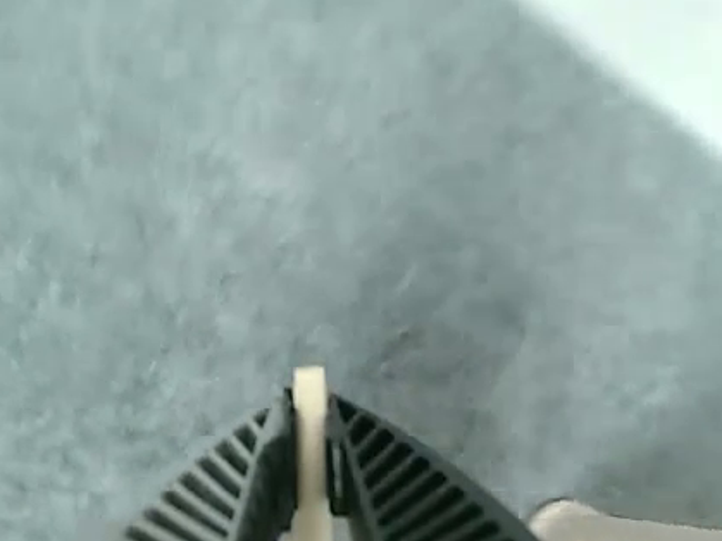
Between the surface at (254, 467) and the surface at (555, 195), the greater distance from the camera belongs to the surface at (555, 195).
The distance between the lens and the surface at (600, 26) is 28.9cm.
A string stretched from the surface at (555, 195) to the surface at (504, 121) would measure 3.2cm.
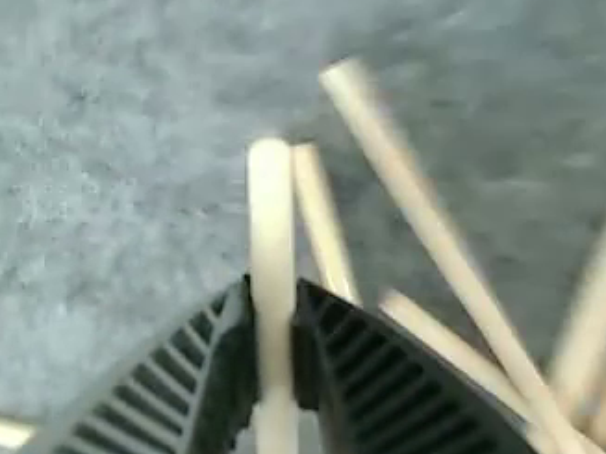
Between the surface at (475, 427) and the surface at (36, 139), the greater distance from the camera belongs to the surface at (36, 139).
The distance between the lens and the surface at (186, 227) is 17.2cm.
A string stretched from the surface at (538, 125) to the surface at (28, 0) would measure 10.3cm.
